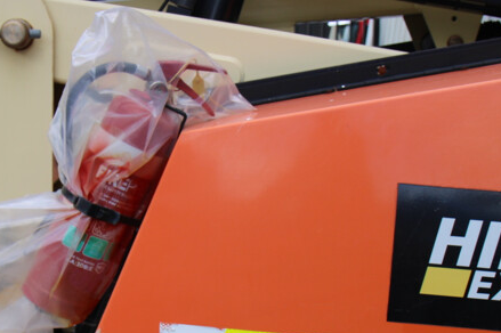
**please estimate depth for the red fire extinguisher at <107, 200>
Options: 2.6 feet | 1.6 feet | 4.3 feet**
4.3 feet

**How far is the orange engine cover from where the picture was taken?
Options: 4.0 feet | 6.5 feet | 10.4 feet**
4.0 feet

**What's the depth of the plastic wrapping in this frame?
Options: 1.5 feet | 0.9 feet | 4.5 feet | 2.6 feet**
4.5 feet

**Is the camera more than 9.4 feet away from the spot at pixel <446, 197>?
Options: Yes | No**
No

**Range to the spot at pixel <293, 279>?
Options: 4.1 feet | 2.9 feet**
4.1 feet

